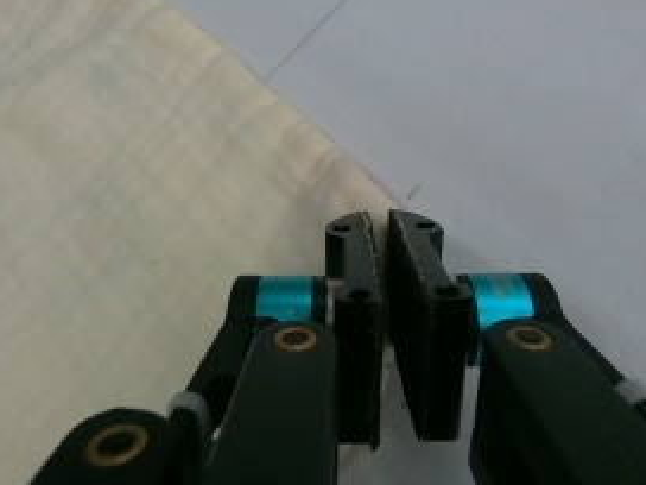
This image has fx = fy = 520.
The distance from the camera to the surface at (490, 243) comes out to 112 mm.
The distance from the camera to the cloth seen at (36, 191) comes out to 144 mm.
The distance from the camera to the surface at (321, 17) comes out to 148 mm.
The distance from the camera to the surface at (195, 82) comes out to 148 mm.
